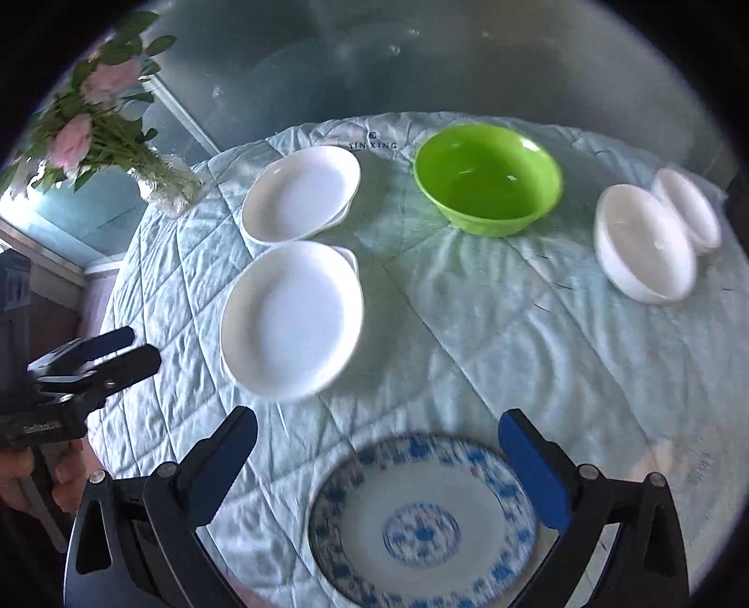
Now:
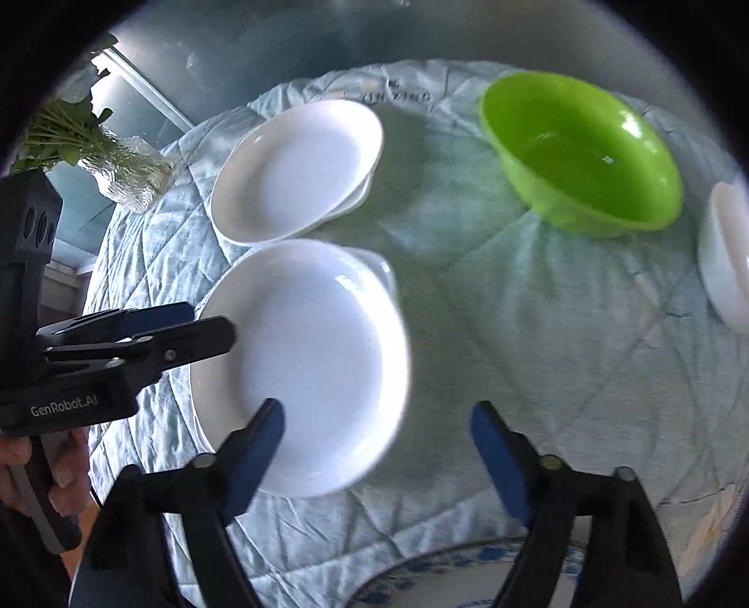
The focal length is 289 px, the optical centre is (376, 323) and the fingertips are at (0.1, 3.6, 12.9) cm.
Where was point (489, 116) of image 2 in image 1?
[418, 168]
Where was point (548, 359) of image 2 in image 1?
[456, 314]
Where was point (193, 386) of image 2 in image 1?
[223, 338]
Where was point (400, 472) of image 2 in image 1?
[357, 389]
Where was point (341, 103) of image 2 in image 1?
[334, 149]
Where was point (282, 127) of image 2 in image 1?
[293, 165]
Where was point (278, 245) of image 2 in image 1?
[288, 246]
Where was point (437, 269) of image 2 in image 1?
[386, 260]
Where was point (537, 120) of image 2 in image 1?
[458, 162]
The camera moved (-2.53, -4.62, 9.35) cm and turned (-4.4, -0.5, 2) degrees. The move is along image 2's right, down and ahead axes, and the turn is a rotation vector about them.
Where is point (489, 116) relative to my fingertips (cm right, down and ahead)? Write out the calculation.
Same point in image 1: (418, 168)
Lens distortion: too large to triangulate
Depth by eye ≈ 11.6 cm
Right of the camera ≈ 6.1 cm
Down from the camera ≈ -11.1 cm
From the fingertips = (right, down, depth) − fingertips = (6.1, -11.1, 11.6) − (0.1, 3.6, 12.9) = (6.0, -14.7, -1.3) cm
Between the fingers? no
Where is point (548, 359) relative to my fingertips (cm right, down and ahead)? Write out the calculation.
Same point in image 1: (456, 314)
Lens distortion: too large to triangulate
Depth by eye ≈ 13.1 cm
Right of the camera ≈ 9.0 cm
Down from the camera ≈ 1.9 cm
From the fingertips = (right, down, depth) − fingertips = (9.0, 1.9, 13.1) − (0.1, 3.6, 12.9) = (8.9, -1.7, 0.2) cm
Between the fingers? no
